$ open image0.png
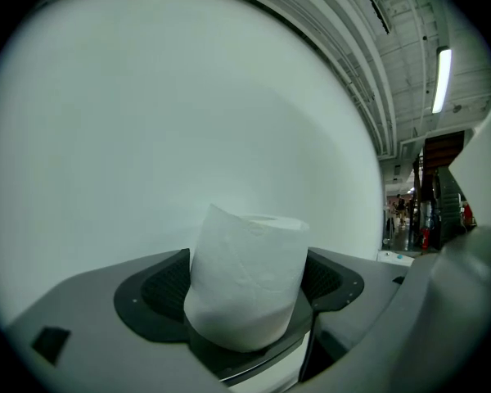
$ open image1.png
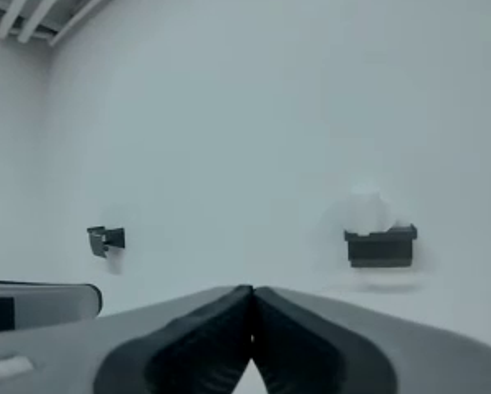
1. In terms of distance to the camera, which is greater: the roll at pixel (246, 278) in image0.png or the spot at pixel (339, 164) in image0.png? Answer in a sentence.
It's the spot at pixel (339, 164) in image0.png.
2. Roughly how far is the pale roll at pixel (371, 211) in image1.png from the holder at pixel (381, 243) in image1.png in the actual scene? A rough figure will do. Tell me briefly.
Estimated: 4 inches.
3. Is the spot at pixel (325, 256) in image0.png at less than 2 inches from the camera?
No
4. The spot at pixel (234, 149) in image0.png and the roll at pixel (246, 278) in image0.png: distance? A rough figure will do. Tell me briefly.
5 inches
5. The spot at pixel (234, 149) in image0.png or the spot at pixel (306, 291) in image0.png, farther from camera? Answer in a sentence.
The spot at pixel (234, 149) in image0.png lies farther out.
